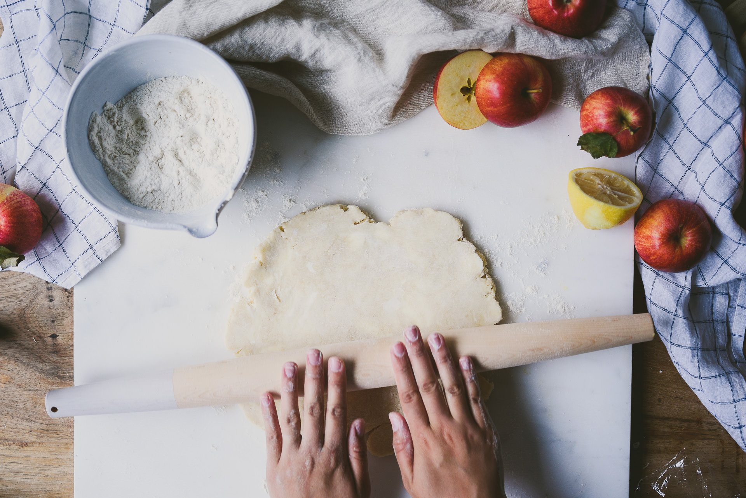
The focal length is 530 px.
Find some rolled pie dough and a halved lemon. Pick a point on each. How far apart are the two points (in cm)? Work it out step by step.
Rolled pie dough: pixel (360, 291), depth ~ 46.5 cm
Halved lemon: pixel (602, 197), depth ~ 46.2 cm
Gap in the image plane ~ 22.8 cm
Depth gap = 46.5 - 46.2 = 0.3 cm
Distance = sqrt(gap in the image plane**2 + depth gap**2) = sqrt(22.8**2 + 0.3**2) = 22.8 cm
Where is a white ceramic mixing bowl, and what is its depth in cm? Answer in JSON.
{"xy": [121, 83], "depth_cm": 42.8}
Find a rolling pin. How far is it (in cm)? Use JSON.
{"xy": [354, 358], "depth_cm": 42.6}
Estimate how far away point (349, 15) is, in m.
0.46
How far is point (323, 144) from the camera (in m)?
0.48
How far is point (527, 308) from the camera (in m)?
0.48
